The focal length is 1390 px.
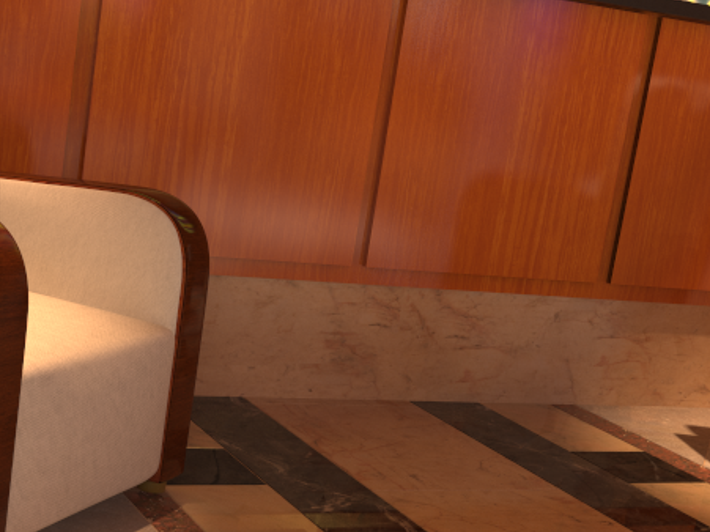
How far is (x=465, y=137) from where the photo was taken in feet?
12.2

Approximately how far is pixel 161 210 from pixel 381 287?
1199mm

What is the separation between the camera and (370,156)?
3.63 meters

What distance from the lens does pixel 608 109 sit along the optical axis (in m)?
3.92

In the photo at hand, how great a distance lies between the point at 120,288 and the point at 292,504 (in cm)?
57

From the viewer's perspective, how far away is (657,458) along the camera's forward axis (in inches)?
144

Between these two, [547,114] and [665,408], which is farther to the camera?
[665,408]

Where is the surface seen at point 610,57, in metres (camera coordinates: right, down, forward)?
(0.69, -0.56, 3.89)

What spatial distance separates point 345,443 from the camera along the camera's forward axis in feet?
11.0

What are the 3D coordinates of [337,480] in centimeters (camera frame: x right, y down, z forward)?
(-4, 47, 303)

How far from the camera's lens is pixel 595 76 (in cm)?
388

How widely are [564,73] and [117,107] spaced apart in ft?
4.13

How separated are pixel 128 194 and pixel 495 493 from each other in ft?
3.59

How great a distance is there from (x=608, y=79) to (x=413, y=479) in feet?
4.48

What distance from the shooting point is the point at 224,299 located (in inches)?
139

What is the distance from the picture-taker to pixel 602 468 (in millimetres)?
3484

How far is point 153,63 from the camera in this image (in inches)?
129

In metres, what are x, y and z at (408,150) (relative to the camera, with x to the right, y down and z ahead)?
(0.14, -0.30, 3.65)

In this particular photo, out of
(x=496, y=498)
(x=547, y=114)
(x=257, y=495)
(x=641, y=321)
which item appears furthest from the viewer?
(x=641, y=321)

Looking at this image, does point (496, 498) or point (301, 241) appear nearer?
point (496, 498)

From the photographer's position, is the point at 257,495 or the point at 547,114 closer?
the point at 257,495

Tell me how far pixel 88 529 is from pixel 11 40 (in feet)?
3.94

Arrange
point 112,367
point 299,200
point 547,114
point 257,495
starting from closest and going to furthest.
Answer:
point 112,367 → point 257,495 → point 299,200 → point 547,114
